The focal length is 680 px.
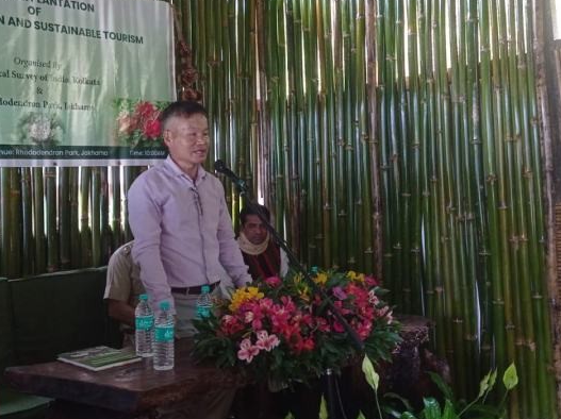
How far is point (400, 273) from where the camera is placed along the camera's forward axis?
463cm

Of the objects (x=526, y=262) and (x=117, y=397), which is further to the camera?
(x=526, y=262)

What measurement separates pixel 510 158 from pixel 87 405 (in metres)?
2.91

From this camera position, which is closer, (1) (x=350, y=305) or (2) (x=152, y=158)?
(1) (x=350, y=305)

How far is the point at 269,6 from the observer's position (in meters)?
5.36

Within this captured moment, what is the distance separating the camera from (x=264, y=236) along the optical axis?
177 inches

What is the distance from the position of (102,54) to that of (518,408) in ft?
11.4

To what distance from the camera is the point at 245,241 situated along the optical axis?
14.6 feet

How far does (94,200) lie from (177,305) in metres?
1.54

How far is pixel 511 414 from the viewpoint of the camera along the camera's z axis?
4.23 m

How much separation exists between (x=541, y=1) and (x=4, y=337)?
3668 millimetres

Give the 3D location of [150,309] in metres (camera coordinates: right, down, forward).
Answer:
(-0.53, 0.41, 2.80)

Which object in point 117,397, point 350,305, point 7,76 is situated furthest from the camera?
point 7,76

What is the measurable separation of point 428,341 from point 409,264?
21.0 inches

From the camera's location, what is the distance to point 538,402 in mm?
4121

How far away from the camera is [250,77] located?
530cm

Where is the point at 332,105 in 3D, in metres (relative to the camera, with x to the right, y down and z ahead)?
(0.38, -0.76, 4.99)

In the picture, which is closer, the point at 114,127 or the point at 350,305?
the point at 350,305

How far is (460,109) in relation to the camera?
14.3 ft

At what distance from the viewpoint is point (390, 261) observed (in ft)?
15.4

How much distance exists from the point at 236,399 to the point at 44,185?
182 cm

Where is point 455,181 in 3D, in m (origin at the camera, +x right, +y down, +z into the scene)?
(1.12, -0.18, 4.39)

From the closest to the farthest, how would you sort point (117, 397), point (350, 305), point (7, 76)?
point (117, 397) → point (350, 305) → point (7, 76)
